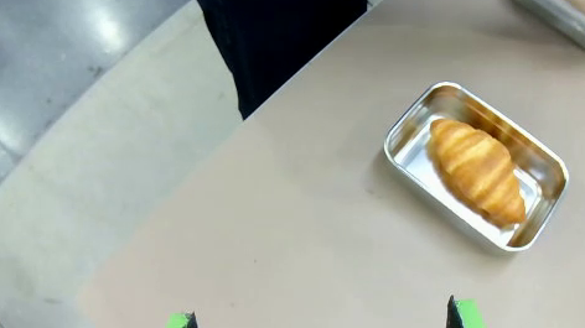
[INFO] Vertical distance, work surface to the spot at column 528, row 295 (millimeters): 0
